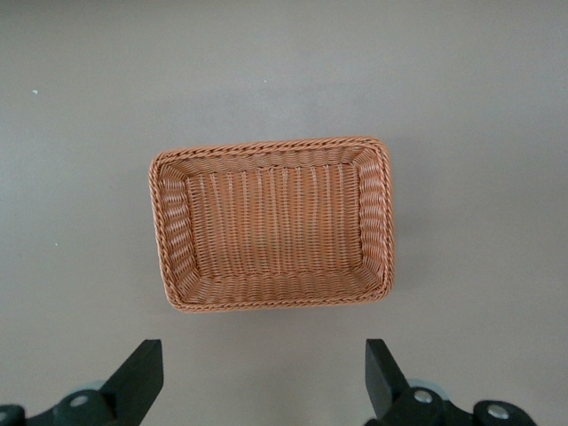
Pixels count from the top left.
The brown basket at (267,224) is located 15.5 inches from the end effector's fingertips.
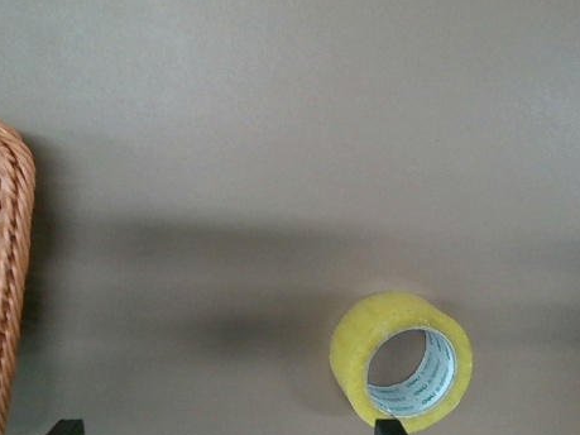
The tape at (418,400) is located 11.4 inches from the end effector's fingertips.
